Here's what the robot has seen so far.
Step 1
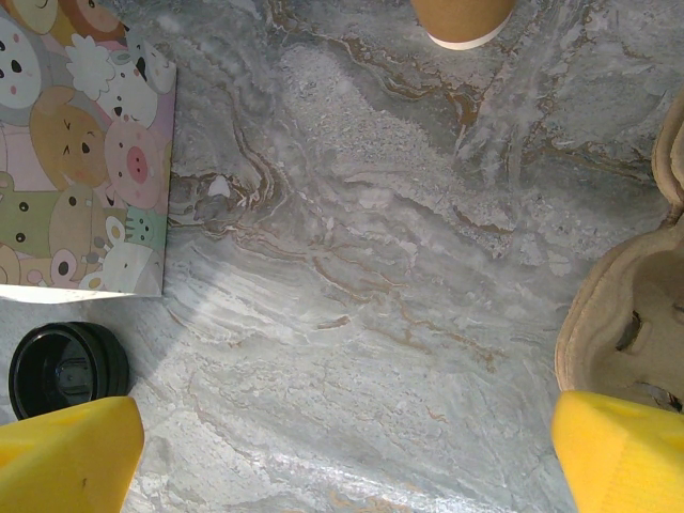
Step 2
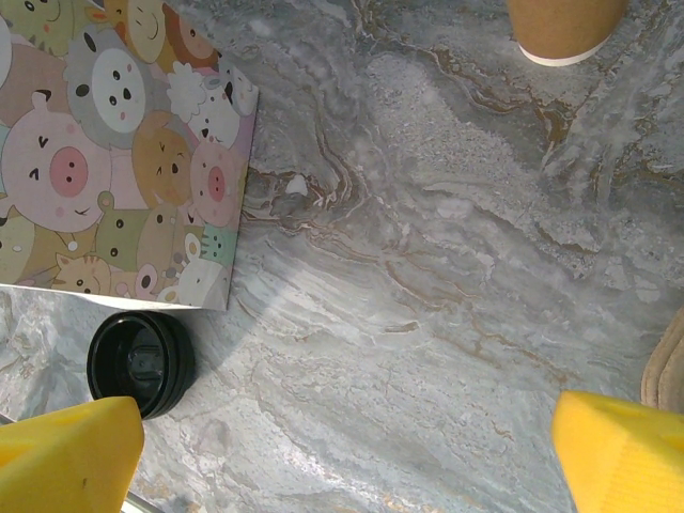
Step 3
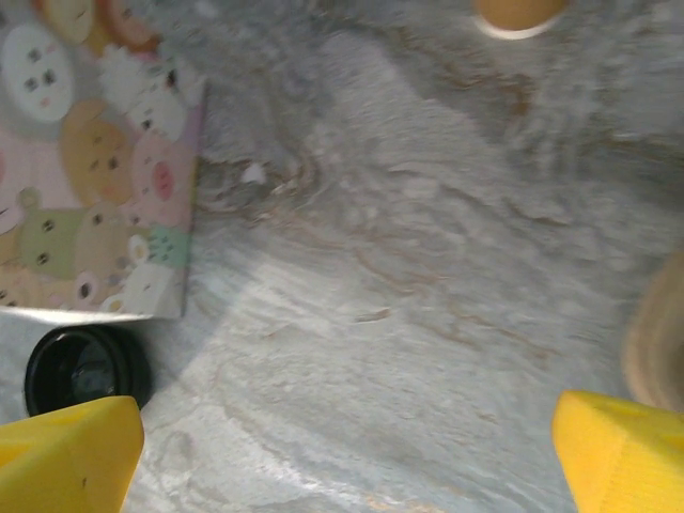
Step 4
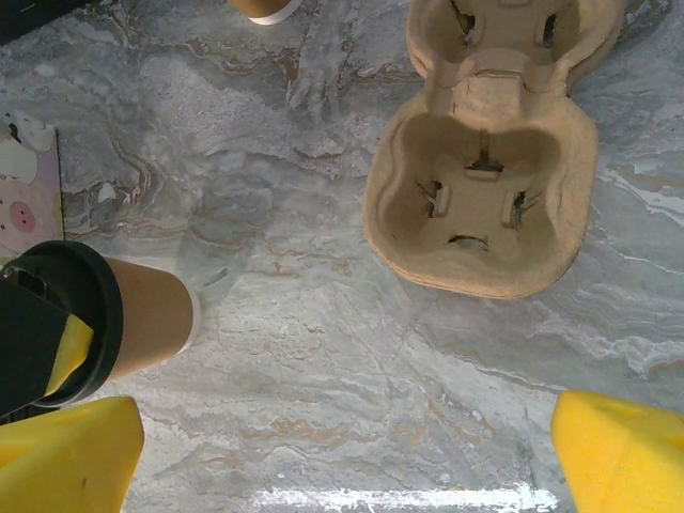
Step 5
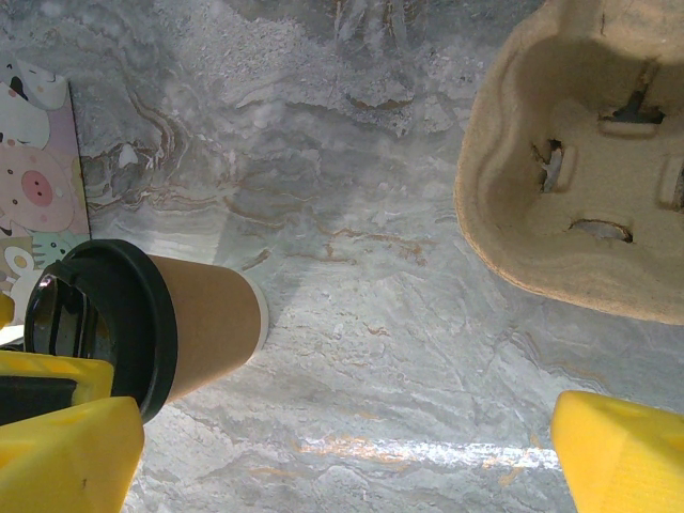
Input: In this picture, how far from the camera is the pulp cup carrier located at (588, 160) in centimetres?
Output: Depth: 16.9 cm.
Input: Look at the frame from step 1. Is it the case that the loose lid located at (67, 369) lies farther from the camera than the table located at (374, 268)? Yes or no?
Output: yes
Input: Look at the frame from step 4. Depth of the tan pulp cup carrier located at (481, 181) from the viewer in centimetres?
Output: Its depth is about 24.3 cm.
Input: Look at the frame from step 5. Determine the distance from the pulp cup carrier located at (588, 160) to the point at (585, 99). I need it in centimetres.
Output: Roughly 2.4 cm in a straight line.
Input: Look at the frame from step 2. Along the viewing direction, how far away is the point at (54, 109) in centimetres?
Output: About 21.8 cm from the camera.
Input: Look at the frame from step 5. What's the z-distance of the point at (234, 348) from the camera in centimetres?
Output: Around 22.4 cm.
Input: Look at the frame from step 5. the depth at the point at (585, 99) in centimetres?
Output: Somewhere near 16.7 cm.
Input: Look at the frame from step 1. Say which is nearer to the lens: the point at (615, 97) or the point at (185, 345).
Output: The point at (615, 97) is closer.
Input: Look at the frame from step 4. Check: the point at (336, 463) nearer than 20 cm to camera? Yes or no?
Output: no
